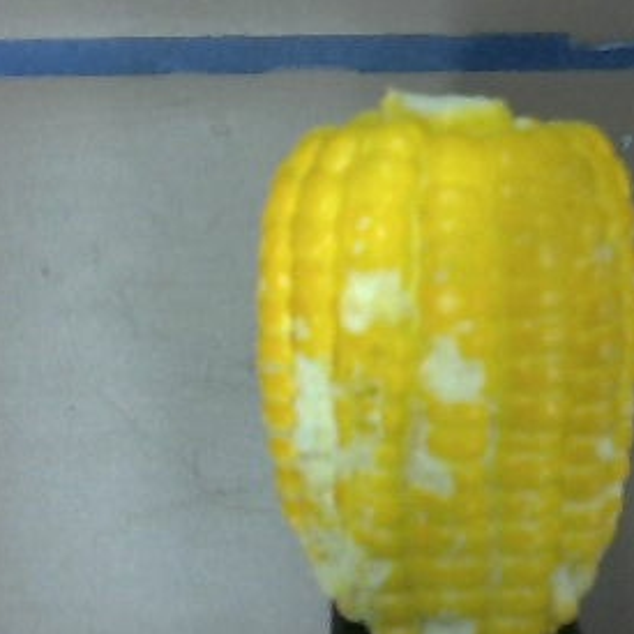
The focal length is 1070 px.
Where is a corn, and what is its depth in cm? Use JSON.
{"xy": [455, 323], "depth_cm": 11.7}
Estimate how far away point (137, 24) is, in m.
0.287
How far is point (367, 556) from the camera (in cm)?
12.4
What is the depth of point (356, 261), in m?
0.120
